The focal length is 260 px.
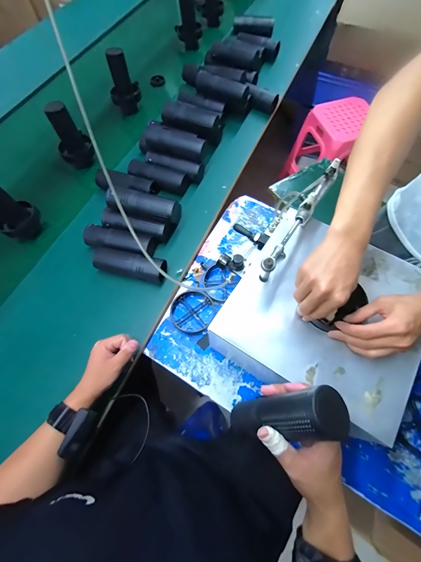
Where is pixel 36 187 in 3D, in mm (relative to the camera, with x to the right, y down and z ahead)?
(-570, -306, 852)

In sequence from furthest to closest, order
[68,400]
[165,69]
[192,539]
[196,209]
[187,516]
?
[165,69] → [196,209] → [68,400] → [187,516] → [192,539]

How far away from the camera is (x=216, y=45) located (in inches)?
34.76

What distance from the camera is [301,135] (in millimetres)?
1458

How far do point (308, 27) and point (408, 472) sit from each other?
1542 millimetres

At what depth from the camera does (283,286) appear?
0.457 metres

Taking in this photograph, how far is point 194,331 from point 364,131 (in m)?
0.462

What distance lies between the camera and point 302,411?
0.932 feet

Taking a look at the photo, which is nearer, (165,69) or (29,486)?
(29,486)

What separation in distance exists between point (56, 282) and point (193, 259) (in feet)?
1.120

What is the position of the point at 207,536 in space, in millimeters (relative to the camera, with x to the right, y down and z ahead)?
(-4, 303, 309)

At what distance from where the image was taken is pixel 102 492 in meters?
0.311

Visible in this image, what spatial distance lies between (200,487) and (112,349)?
0.265 metres

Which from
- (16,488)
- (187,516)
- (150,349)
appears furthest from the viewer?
(150,349)

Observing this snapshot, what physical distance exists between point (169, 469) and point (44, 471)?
0.608 ft

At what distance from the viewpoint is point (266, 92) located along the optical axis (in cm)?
85.0

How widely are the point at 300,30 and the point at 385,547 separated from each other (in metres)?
1.756

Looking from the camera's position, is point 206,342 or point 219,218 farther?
point 219,218

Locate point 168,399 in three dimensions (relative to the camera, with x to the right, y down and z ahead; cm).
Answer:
(-18.4, 52.1, 114.6)

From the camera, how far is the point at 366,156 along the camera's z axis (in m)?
0.361

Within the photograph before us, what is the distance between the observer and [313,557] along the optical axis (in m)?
0.282

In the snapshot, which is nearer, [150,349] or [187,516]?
[187,516]

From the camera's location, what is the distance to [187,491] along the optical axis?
372 millimetres
